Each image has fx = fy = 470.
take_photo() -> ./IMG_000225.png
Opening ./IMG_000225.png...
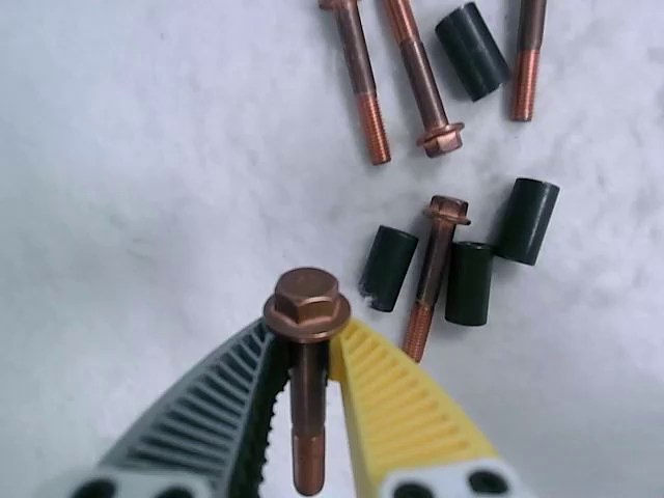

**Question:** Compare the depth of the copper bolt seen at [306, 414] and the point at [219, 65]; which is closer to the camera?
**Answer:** the copper bolt seen at [306, 414]

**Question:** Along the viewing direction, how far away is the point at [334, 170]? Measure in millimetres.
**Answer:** 211 millimeters

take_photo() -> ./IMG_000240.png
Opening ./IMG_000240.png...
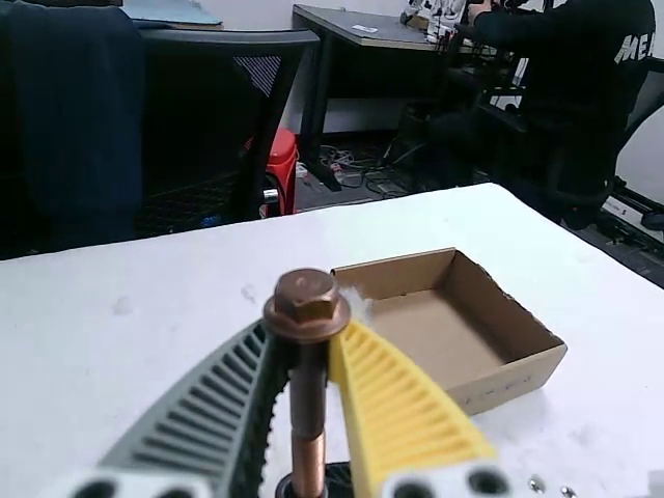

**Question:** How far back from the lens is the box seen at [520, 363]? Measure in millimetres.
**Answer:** 389 millimeters

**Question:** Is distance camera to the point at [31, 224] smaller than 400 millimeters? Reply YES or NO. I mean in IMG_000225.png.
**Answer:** YES

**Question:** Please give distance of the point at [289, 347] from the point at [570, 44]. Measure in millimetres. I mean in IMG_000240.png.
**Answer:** 1820 millimeters

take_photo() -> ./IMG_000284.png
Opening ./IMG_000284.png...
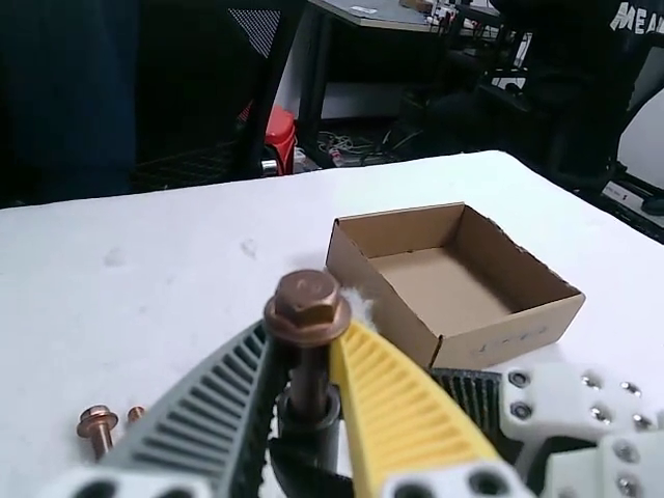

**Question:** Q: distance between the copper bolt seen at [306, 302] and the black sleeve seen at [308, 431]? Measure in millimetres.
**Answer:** 45 millimeters

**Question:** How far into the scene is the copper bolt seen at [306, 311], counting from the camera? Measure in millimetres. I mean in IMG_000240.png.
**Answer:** 113 millimeters

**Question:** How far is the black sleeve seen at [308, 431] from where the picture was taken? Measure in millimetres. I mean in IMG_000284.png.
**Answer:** 135 millimeters

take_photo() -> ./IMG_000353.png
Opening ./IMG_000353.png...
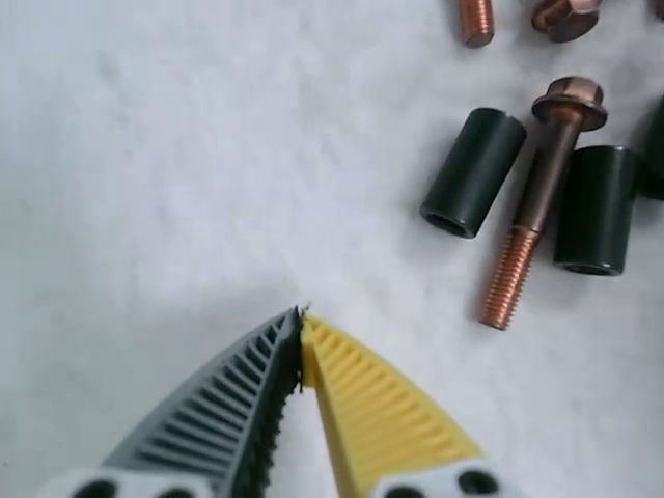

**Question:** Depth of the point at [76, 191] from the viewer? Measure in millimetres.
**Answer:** 152 millimeters

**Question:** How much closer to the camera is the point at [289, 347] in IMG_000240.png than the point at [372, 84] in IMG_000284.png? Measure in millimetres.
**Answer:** 2531 millimeters

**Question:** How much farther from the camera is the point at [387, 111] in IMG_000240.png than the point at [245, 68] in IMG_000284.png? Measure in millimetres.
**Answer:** 2041 millimeters

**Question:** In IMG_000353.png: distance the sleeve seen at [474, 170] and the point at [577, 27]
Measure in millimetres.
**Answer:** 56 millimeters

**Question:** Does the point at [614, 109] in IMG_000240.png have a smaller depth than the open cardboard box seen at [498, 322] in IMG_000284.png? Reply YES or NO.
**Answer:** NO

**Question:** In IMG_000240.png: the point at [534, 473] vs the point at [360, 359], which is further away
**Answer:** the point at [534, 473]

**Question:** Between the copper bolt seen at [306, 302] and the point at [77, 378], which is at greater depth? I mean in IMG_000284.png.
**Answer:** the point at [77, 378]

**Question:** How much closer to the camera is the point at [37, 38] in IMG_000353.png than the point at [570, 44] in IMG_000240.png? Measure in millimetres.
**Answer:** 1421 millimeters

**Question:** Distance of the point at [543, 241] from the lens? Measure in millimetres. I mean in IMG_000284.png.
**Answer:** 585 millimeters

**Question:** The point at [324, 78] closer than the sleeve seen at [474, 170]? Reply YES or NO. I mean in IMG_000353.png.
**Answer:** NO

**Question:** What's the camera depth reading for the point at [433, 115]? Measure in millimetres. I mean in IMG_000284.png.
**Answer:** 2178 millimeters

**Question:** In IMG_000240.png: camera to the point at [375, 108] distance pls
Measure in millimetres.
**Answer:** 2738 millimeters

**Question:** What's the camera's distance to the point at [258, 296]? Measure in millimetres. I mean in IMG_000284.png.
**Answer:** 417 millimeters

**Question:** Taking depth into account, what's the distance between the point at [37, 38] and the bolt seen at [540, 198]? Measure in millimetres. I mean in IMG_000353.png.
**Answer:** 174 millimeters

